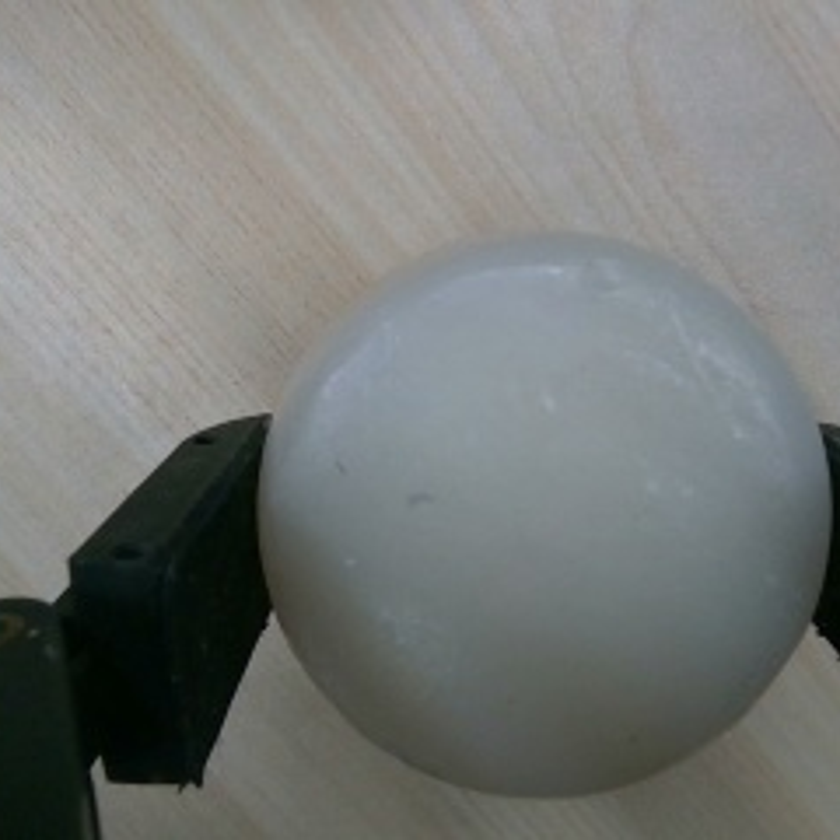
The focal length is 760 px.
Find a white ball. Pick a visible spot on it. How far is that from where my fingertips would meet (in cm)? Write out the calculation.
Where the fingertips would meet: pixel (524, 463), depth ≈ 11.2 cm
White ball: pixel (544, 495), depth ≈ 7.5 cm
Forward = object depth − fingertip depth = 7.5 − 11.2 = -3.7 cm
Right of the fingertips ≈ -0.1 cm
Down from the fingertips ≈ 0.1 cm
Distance = √(forward² + right² + down²) = √((-3.7)² + (-0.1)² + 0.1²) = 3.7 cm
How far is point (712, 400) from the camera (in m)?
0.077
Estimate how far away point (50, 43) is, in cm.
12.4
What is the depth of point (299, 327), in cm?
13.1
